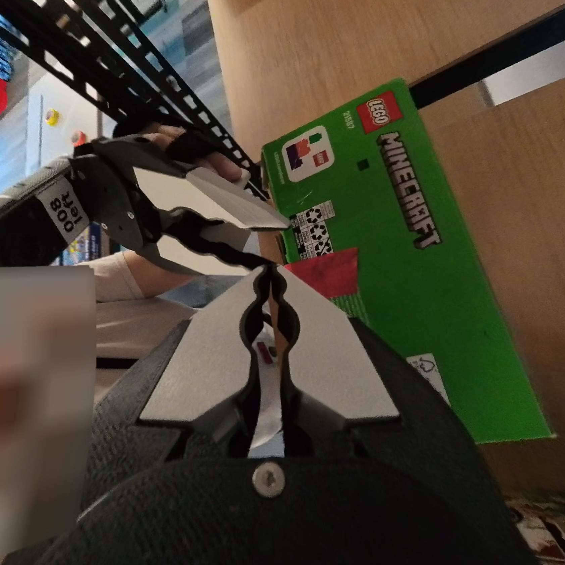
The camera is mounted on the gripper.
Q: is the spot at [345, 25] more distant from the lens than the spot at [213, 347]
Write 1 for yes and 0 for no.
A: 1
Q: Quick one: depth of the spot at [236, 273]?
A: 18.4 centimeters
Q: Let me know the depth of the spot at [85, 78].
A: 23.4 centimeters
Q: How far into the scene is the spot at [287, 335], counting from the camera?
A: 10.9 centimeters
Q: Guess how far the spot at [390, 142] is from the lens.
A: 15.3 centimeters
Q: How far would I have to move to get from the spot at [272, 3] to the spot at [345, 25] in a straight line?
A: 19.0 centimeters
Q: How far is it from the spot at [85, 78] over to the spot at [213, 347]?
A: 28.9 centimeters
Q: How far is the spot at [287, 335] to the spot at [390, 142]?
A: 12.1 centimeters
